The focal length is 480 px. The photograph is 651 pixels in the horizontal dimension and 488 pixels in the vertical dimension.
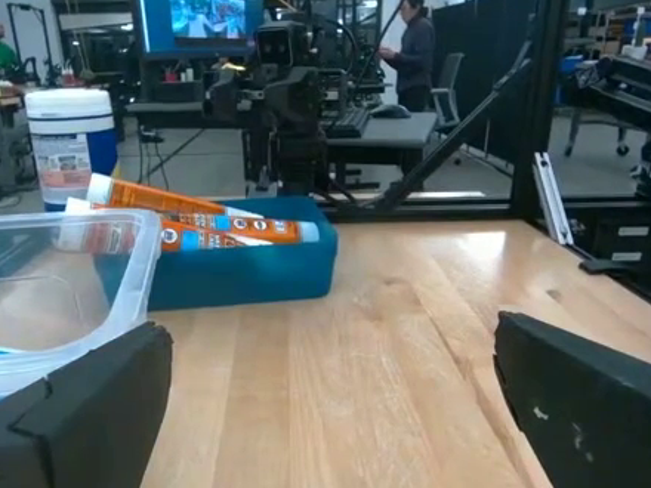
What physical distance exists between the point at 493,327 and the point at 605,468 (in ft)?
1.344

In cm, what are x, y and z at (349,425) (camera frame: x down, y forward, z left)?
(12.8, 33.9, -1.6)

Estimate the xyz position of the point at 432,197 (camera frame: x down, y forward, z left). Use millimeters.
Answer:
(-79, 834, -180)

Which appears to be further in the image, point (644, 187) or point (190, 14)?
point (190, 14)

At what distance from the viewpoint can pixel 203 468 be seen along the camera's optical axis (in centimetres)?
29.8

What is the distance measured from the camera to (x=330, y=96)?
0.544 m

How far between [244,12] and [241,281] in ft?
4.322

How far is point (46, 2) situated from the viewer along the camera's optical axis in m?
4.283

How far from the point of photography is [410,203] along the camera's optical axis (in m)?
0.801

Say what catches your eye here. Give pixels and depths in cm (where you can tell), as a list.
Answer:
- person (413, 40)
- big screen (196, 11): 129.1 cm

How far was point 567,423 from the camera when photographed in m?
0.085

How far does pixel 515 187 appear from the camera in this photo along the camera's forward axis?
0.773 metres

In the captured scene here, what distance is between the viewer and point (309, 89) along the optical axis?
52.6 cm

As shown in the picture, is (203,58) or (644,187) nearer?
(644,187)

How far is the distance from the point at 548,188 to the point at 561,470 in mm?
709

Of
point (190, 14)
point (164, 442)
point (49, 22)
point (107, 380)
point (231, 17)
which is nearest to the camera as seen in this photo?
point (107, 380)

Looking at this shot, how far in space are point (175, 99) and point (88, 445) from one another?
1296 mm

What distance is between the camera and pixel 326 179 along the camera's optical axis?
2.641ft
